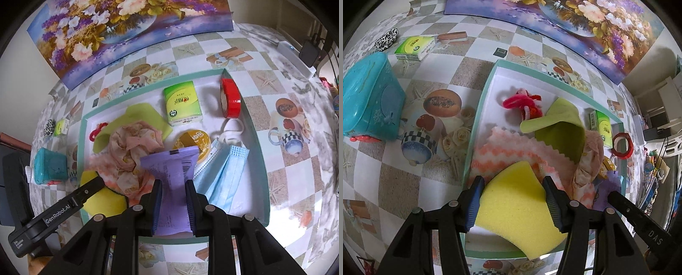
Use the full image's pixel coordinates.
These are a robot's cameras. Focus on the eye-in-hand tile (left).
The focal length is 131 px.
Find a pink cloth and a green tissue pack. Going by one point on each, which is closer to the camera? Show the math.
Pink cloth: at (131, 152), depth ≈ 15.0 cm
Green tissue pack: at (183, 103), depth ≈ 17.3 cm
Depths: 15.0 < 17.3
Closer: pink cloth
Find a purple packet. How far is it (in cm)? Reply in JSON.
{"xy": [173, 186], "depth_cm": 11.4}
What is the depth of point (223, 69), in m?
0.165
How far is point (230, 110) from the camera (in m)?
0.137
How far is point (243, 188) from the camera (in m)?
0.149
